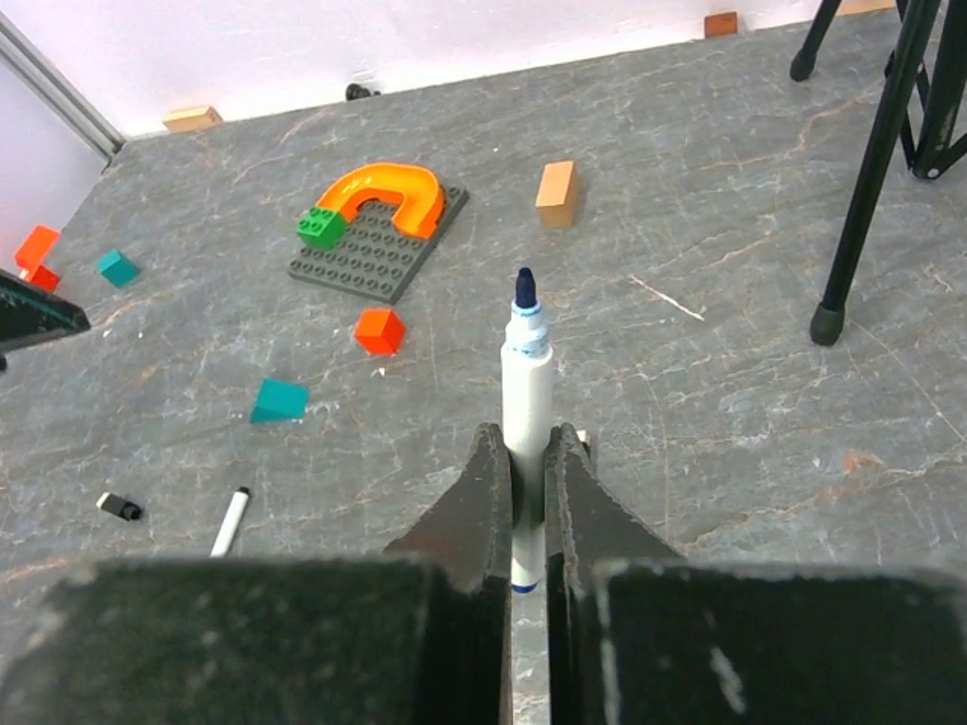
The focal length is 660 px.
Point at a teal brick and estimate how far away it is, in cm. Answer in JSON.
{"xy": [282, 398], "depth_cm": 50.1}
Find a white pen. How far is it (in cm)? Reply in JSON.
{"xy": [527, 345], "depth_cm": 11.1}
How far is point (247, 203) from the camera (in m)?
0.686
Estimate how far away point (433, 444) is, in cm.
44.9
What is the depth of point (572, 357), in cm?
45.5
